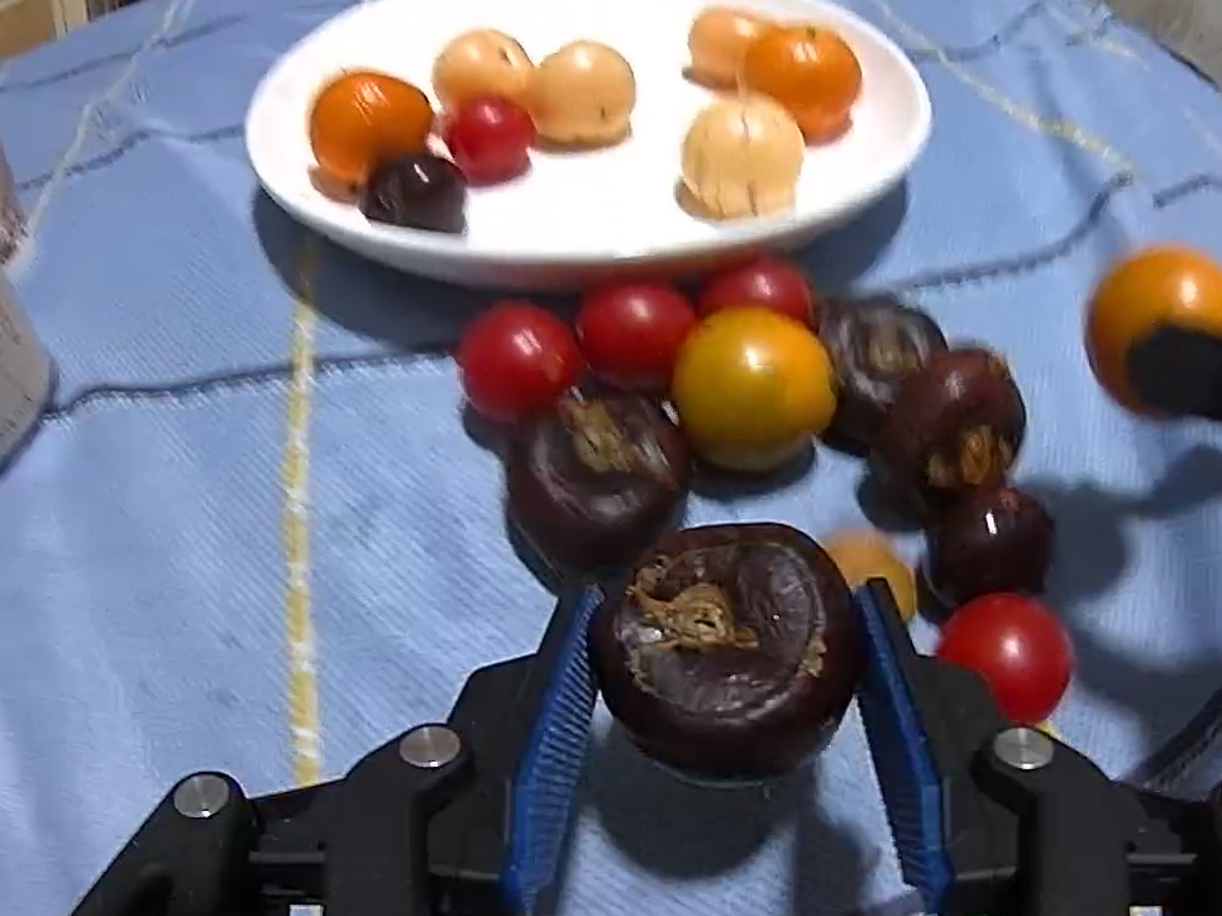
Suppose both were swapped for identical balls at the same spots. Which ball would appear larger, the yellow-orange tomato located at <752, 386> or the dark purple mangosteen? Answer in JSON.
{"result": "the dark purple mangosteen"}
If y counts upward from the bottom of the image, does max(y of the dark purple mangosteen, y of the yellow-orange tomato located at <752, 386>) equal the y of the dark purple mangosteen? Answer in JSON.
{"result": "no"}
